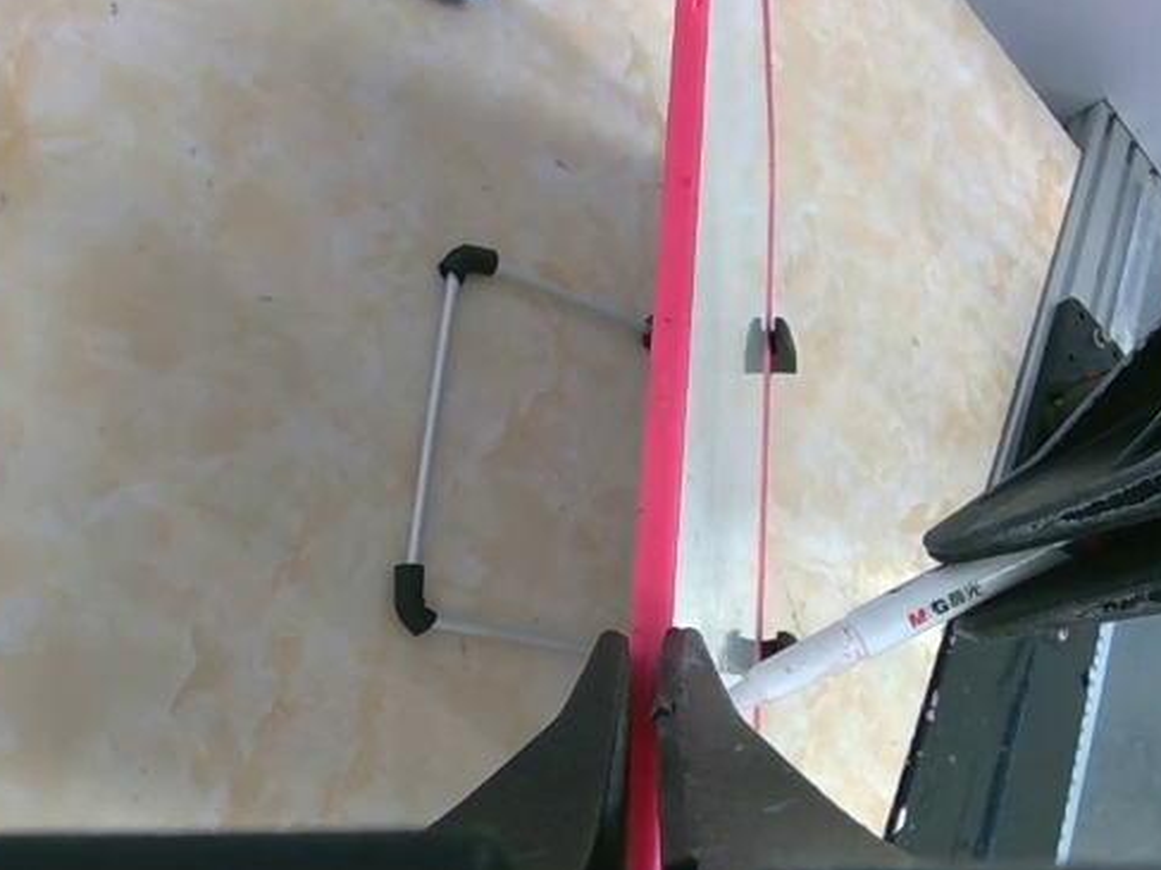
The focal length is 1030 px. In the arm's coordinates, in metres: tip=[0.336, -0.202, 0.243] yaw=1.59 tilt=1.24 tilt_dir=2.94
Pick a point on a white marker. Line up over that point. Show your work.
White marker: pixel (919, 606)
Going straight down, the gripper lands at: (260, 760)
Offset right in the image ≈ 0.064 m
Offset up in the image ≈ 0.017 m
Image right, in the arm's axes = (cos(yaw), sin(yaw)) = (cos(1.59), sin(1.59)) = (-0.019, 1.000)
Image up, in the arm's axes = (-sin(yaw), cos(yaw)) = (-1.000, -0.019)
Move = offset right × image right + offset up × image up = 0.064 × (-0.019, 1.000) + 0.017 × (-1.000, -0.019) = (-0.018, 0.064) m
Target = tip + move = (0.336, -0.202) + (-0.018, 0.064) = (0.318, -0.138) m
Length of the move = √((-0.018)² + 0.064²) = 0.066 m
Lined up before moving (within 0.02 m)? 0.066 ≥ 0.02, so no
